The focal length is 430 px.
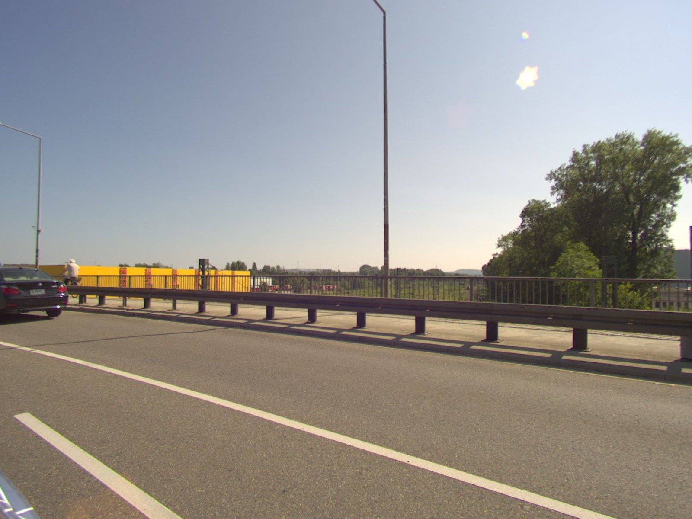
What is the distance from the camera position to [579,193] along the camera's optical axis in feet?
261

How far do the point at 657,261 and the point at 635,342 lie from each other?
91.1 meters

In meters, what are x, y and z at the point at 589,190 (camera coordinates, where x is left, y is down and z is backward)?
(-44.36, -12.28, -80.15)

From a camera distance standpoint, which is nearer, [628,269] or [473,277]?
[473,277]

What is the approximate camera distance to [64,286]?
10566mm

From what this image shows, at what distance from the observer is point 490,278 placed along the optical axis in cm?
1006

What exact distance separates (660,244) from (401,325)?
89938 millimetres

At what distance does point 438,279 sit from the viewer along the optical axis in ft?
35.3

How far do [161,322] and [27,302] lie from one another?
3007 mm

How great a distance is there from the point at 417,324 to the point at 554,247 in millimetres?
74570

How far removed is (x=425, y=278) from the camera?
11.0 m

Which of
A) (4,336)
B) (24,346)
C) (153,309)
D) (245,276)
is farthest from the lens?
(245,276)

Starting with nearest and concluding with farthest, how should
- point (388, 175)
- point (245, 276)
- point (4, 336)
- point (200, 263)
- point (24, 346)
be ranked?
point (24, 346) < point (4, 336) < point (388, 175) < point (245, 276) < point (200, 263)

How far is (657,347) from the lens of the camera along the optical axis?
660 centimetres

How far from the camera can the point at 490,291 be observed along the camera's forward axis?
32.9 ft

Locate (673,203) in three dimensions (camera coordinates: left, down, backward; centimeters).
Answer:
(-6007, -988, -8124)

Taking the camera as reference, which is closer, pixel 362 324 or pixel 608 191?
pixel 362 324

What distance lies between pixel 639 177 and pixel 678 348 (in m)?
89.0

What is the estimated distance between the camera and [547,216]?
75710 mm

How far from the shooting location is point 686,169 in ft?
252

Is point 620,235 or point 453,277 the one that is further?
point 620,235

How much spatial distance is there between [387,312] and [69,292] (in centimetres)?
823

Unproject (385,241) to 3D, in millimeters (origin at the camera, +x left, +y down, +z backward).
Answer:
(-1098, -488, -12083)
